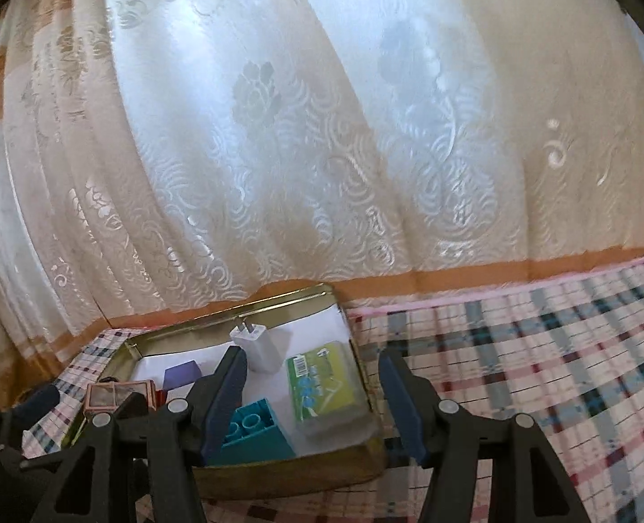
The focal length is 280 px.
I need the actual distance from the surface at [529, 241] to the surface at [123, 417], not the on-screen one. About 0.403 metres
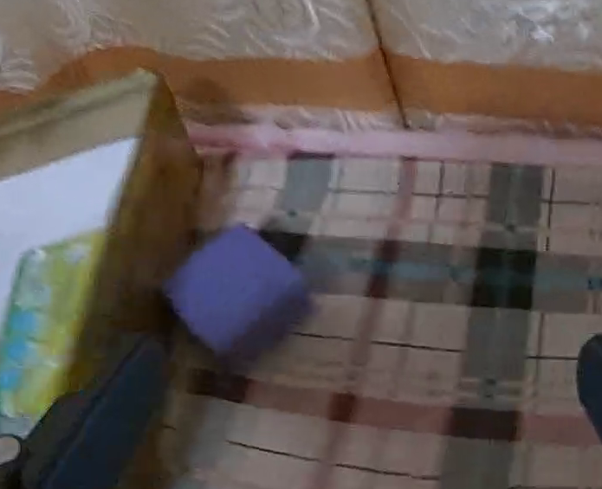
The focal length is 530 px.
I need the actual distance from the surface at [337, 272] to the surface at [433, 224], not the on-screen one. About 0.040 metres
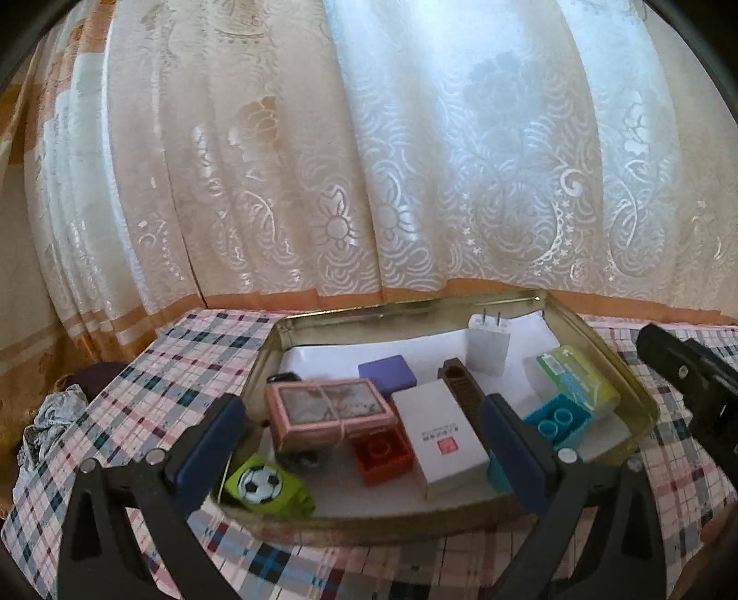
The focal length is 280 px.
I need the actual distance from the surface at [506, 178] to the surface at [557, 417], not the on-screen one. About 0.238 metres
